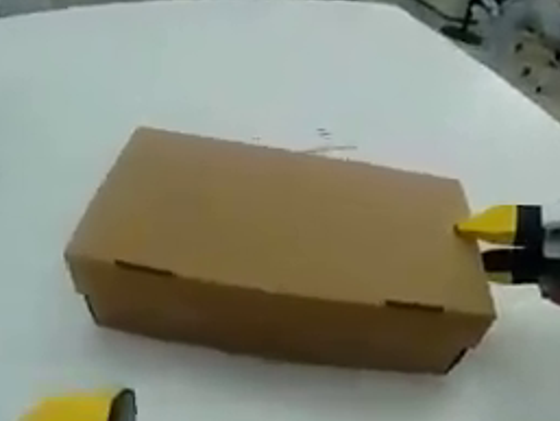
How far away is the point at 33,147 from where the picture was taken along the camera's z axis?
509 mm

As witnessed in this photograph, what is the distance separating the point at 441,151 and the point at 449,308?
363 mm

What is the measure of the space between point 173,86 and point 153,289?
419mm

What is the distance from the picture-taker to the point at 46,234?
1.363 ft

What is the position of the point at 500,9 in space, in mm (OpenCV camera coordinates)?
(1661, -1582, 3063)

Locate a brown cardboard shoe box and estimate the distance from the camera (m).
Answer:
[282, 251], 0.315 m

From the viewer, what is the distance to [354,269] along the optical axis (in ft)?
1.017

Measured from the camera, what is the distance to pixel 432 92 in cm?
74.2

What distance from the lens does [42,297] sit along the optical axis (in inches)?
14.28

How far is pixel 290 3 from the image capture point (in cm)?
102.1

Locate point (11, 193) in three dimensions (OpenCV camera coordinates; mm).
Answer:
(-299, -16, 448)

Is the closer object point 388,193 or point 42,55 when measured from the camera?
point 388,193

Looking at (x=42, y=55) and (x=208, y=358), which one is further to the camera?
(x=42, y=55)

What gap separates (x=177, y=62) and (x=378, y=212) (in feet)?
1.610

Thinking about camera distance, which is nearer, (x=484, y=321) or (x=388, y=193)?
(x=484, y=321)

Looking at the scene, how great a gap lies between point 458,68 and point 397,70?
0.534ft

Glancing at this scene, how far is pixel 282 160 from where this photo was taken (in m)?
0.393

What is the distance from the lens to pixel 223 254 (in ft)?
1.014
